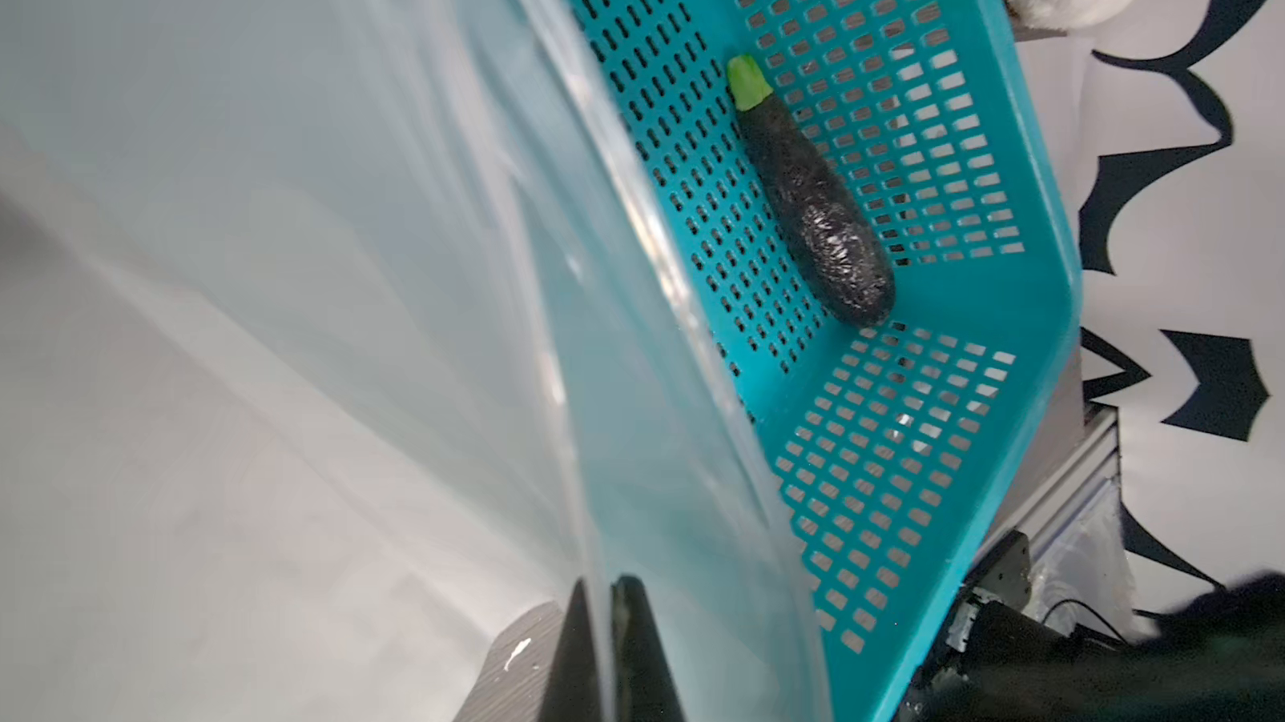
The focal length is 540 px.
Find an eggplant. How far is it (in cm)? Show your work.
Location: (827, 229)
Opposite edges: (729, 62), (879, 322)
Span in the image = √((879 − 729)² + (322 − 62)²) = 300 px
Actual span ≈ 15.5 cm
Depth = focal length × actual span / span in the image = 540 × 15.5 / 300 = 27.9 cm
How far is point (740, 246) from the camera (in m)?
0.293
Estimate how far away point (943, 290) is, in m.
0.308
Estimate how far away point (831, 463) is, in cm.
28.9
